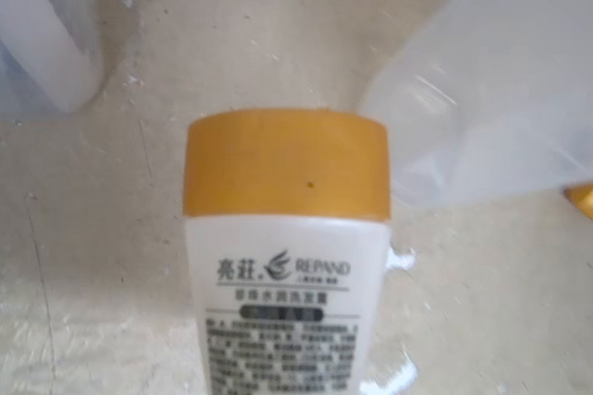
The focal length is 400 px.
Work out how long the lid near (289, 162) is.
3.8 centimeters
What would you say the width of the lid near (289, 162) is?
1.8 centimeters
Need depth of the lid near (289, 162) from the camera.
7.0 centimeters
